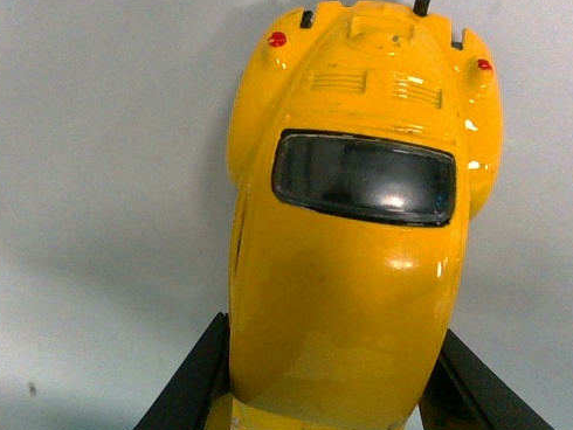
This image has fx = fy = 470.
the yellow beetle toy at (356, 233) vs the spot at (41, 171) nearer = yellow beetle toy at (356, 233)
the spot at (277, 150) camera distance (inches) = 2.8
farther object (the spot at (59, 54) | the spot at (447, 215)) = spot at (59, 54)
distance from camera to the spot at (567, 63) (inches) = 3.4
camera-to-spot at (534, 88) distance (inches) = 3.5
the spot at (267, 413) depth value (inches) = 3.3
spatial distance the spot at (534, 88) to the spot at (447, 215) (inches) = 1.5
